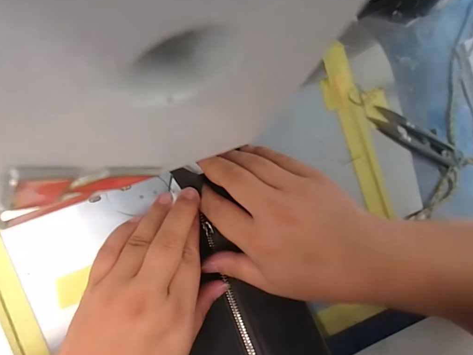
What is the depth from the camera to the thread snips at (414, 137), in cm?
31.5
